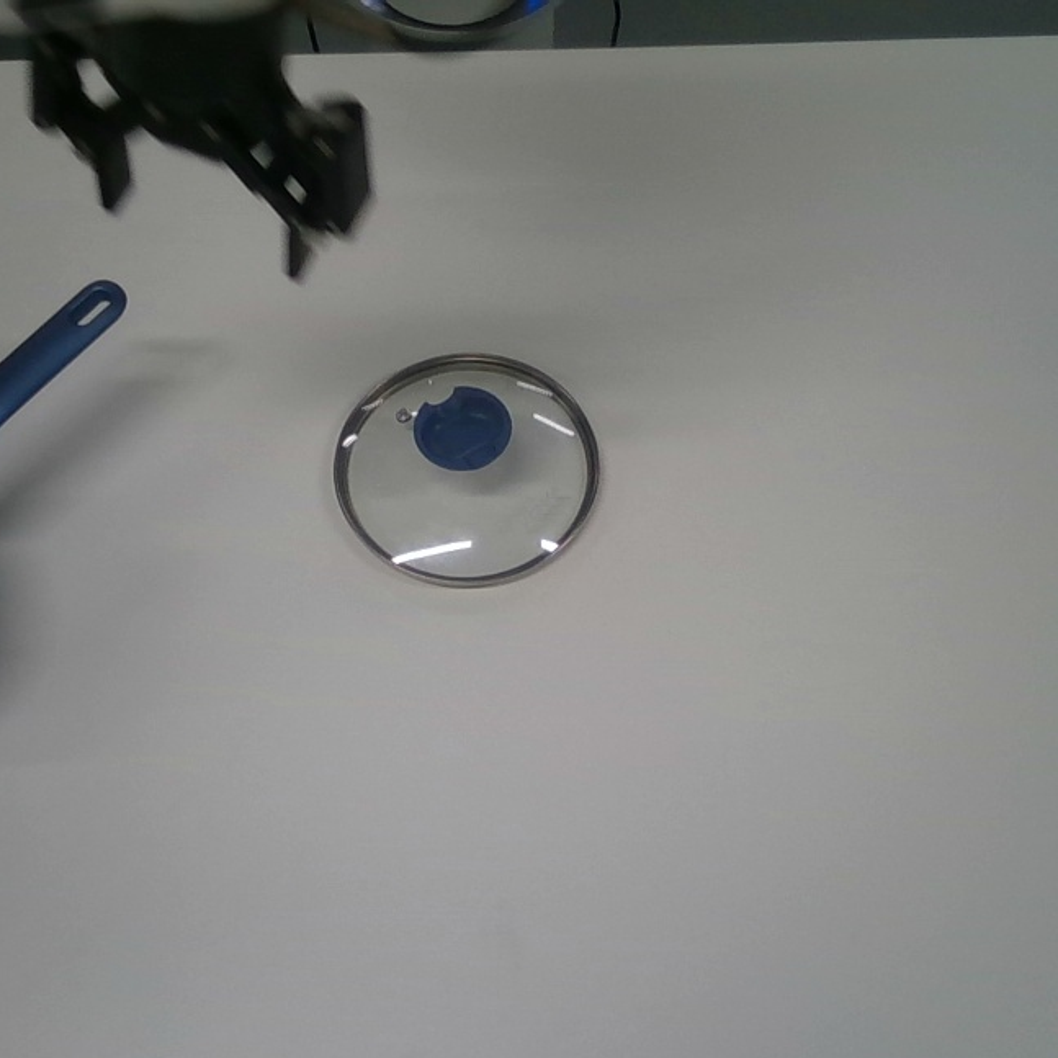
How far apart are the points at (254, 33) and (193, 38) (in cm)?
2.5
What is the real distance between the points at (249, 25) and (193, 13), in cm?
2.2
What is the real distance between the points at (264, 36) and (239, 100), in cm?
3.7
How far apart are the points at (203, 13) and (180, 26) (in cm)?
1.0
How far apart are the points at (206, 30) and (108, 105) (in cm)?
11.1
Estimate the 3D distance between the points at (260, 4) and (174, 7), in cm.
3.2
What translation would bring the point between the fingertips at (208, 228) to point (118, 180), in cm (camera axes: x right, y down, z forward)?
-4.0, -2.0, -1.0
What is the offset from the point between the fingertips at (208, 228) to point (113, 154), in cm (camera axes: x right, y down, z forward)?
-3.7, -2.8, -2.5
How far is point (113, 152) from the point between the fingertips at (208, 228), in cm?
5.3
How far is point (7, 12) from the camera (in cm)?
50.7
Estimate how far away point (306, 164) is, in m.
0.65
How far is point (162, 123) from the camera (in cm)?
62.6
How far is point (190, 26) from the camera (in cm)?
54.3
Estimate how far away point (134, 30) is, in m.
0.55
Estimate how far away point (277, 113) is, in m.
0.61
